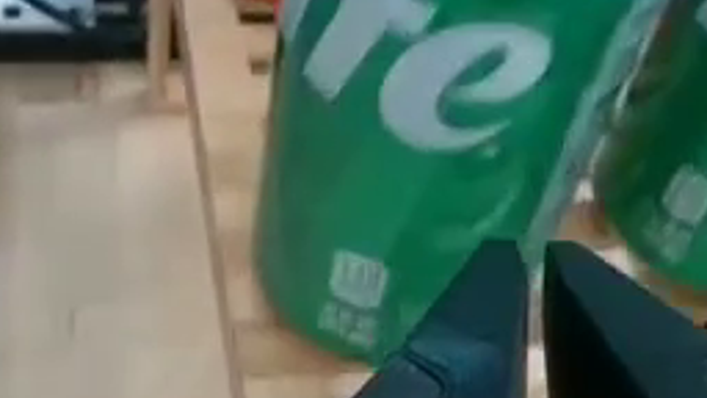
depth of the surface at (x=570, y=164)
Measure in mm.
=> Around 158 mm.
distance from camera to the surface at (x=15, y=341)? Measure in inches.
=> I'd estimate 15.2 in.
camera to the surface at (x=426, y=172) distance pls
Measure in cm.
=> The depth is 15.3 cm.
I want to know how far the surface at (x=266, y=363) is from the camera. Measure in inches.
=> Maybe 7.8 in.
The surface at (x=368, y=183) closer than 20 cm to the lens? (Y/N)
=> Y
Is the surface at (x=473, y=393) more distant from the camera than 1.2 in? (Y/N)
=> Y
